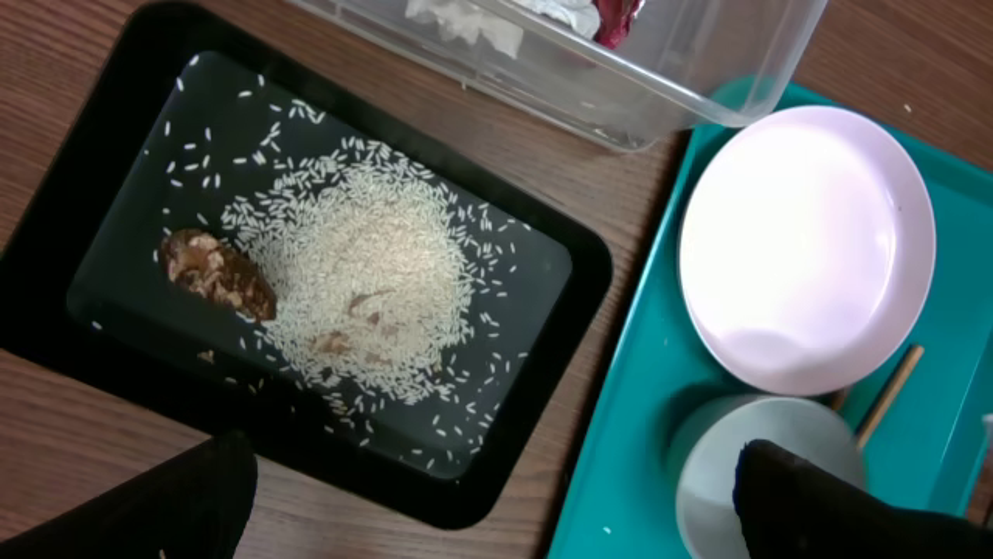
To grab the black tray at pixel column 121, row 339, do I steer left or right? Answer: left
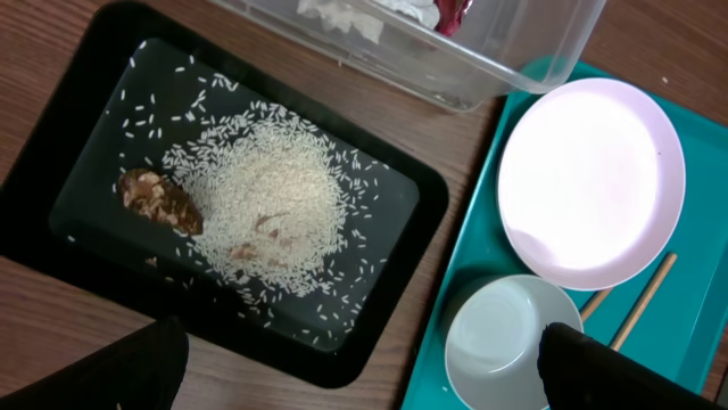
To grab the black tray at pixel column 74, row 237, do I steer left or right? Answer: left
